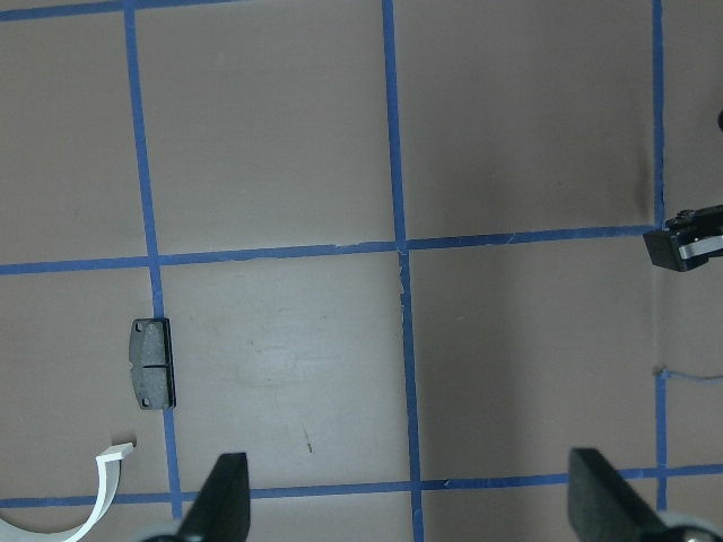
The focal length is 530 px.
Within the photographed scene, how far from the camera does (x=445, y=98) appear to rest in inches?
19.33

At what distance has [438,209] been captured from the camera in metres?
0.504

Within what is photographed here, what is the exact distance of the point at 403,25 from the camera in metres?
0.483

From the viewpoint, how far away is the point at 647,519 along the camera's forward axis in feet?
0.346

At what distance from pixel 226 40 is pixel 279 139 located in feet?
0.334

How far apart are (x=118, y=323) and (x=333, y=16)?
36.3cm

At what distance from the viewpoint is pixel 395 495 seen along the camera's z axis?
542 millimetres

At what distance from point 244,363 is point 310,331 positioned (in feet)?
0.242

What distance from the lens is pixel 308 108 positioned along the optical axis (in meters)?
0.495

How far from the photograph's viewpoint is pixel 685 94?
47.5cm

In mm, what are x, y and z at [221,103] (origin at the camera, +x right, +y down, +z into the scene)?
(-140, -156, 497)

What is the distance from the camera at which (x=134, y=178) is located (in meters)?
0.508

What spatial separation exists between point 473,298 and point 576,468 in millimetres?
383

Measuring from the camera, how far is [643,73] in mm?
473

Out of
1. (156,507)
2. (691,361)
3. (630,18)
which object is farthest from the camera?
(156,507)

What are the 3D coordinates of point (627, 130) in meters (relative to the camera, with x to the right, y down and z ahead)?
(0.234, -0.127, 0.481)

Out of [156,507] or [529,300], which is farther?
[156,507]

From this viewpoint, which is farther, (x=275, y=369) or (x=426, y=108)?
(x=275, y=369)

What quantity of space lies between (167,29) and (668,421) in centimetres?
61.2

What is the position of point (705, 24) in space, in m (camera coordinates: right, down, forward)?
(0.297, -0.218, 0.466)

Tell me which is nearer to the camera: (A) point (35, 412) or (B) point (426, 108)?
(B) point (426, 108)

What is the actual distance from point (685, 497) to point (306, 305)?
1.416 feet

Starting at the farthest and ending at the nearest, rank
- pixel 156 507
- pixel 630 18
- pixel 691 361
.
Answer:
pixel 156 507, pixel 691 361, pixel 630 18
